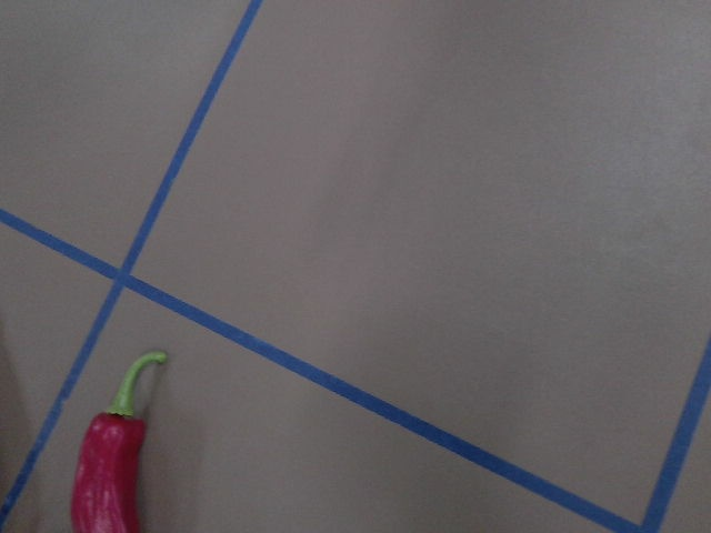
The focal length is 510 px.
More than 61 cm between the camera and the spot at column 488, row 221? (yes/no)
No

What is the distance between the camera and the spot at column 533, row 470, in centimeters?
32.3 cm

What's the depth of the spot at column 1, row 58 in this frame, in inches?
18.5 in

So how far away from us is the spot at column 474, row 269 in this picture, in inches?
13.9 in

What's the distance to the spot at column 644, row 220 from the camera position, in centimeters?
33.9 cm

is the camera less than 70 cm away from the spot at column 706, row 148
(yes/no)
Yes

